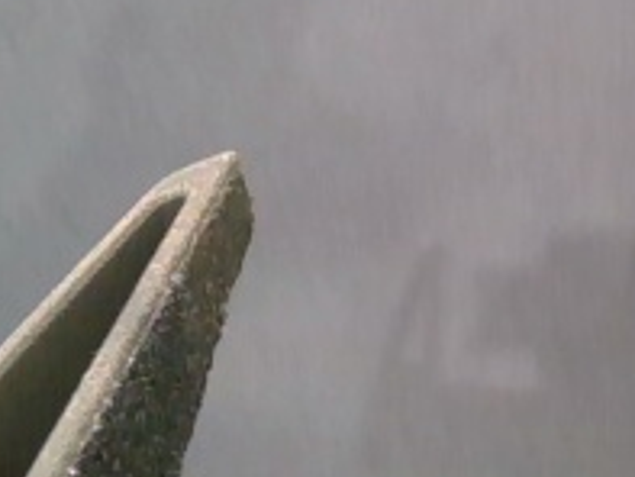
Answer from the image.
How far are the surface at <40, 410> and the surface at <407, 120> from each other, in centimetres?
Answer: Close to 24.3 cm.
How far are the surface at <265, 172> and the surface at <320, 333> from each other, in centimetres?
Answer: Close to 5.7 cm.
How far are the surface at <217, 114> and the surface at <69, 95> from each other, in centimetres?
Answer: Close to 4.9 cm.
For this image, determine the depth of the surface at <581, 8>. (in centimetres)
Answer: Roughly 33.6 cm from the viewpoint.
